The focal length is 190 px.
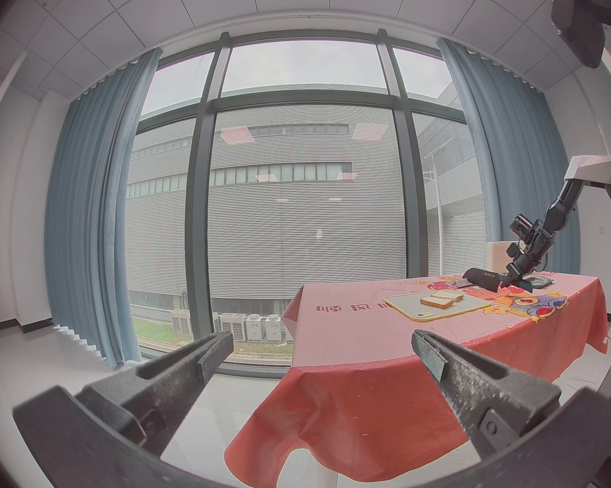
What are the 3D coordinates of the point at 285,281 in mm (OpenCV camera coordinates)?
(-133, 249, 1255)

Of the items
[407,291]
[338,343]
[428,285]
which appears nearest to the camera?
[338,343]

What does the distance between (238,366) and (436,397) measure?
4.593ft

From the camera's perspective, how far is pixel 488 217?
97.2 centimetres

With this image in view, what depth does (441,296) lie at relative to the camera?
0.453 m

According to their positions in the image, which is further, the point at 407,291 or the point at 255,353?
the point at 255,353

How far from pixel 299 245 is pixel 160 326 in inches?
51.18

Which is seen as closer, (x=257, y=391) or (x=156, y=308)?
(x=257, y=391)

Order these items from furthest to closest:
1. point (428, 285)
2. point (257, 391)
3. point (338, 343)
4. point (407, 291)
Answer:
point (257, 391) → point (428, 285) → point (407, 291) → point (338, 343)

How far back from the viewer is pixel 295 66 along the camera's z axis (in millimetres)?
1237

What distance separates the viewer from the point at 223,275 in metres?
1.271

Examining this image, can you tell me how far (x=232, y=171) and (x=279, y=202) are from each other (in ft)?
1.349

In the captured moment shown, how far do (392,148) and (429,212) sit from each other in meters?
0.535

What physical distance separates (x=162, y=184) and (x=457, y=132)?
240.2 cm

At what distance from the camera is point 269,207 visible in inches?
49.35

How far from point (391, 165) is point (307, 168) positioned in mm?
596

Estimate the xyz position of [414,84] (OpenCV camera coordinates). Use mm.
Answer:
(913, -1362, 1175)

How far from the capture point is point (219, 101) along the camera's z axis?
47.47 inches

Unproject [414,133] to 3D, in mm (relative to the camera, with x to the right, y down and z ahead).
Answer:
(730, -749, 1063)

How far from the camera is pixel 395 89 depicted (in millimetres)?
1110

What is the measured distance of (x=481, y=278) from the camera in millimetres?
492

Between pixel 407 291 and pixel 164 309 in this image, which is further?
pixel 164 309

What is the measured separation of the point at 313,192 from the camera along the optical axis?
1244mm
